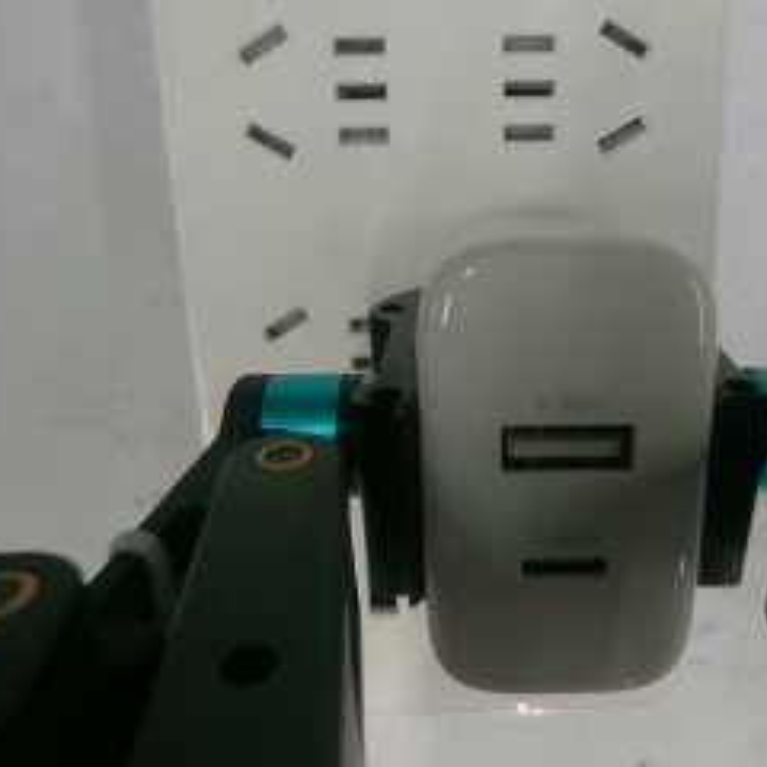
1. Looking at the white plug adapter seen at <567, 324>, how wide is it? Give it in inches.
approx. 1.1 inches
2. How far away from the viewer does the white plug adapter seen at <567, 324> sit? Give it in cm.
approx. 6.2 centimetres
